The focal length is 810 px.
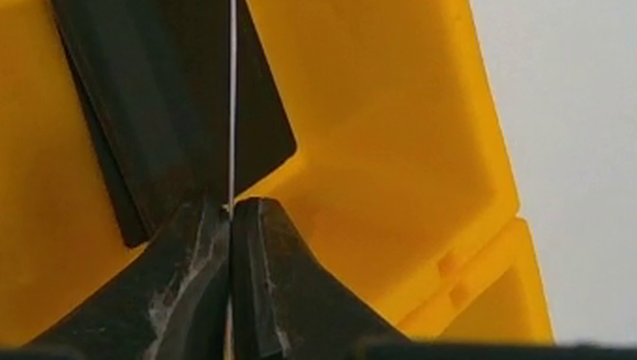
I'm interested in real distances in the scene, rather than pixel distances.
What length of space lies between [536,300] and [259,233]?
6.39 inches

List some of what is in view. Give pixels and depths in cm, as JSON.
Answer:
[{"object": "black card", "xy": [177, 79], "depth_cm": 23.2}, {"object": "thin card", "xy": [231, 32], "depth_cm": 24.4}]

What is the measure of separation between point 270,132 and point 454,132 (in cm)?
6.1

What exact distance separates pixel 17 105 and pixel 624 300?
0.356 meters

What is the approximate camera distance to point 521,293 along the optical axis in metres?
0.249

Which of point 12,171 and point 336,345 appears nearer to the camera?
point 336,345

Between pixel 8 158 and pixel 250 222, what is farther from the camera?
pixel 8 158

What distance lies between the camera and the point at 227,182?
0.822ft

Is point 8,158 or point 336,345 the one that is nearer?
point 336,345

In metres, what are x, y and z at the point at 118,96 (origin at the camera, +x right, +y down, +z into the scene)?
(-0.056, -0.023, 0.222)

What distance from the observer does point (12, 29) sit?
0.666 feet

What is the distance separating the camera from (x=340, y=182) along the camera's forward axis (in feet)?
0.854

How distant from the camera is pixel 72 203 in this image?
22.5 centimetres

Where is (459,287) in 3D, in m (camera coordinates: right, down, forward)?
(0.038, 0.029, 0.232)

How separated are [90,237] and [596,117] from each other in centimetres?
27.5

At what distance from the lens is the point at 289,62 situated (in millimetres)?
253

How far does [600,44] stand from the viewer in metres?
0.404

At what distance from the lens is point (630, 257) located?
45.4 cm
